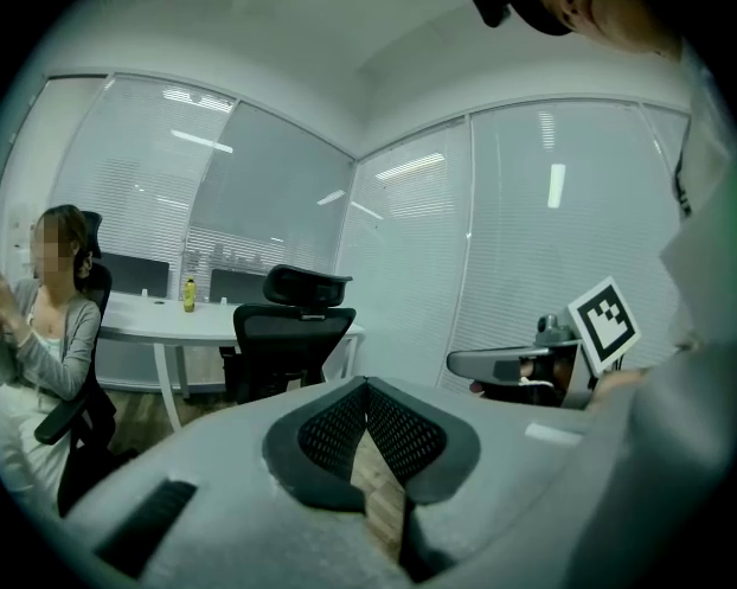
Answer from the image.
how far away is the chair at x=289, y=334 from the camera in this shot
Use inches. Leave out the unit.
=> 24.7
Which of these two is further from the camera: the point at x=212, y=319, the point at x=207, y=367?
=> point at x=207, y=367
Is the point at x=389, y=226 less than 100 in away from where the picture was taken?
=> yes
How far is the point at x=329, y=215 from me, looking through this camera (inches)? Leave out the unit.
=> 61.5
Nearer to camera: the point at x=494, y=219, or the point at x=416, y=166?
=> point at x=494, y=219
